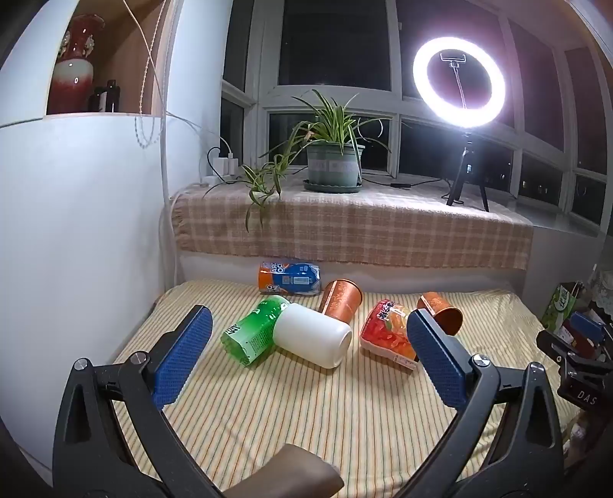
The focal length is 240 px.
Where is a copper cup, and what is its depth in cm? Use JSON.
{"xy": [341, 300], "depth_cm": 37.1}
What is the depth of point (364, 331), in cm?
30.7
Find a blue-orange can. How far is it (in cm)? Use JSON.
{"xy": [289, 278], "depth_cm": 46.2}
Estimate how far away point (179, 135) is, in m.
0.481
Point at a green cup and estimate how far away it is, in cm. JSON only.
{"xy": [254, 331], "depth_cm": 30.4}
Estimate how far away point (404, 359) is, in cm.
27.8
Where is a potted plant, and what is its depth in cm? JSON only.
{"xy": [333, 161], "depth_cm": 51.3}
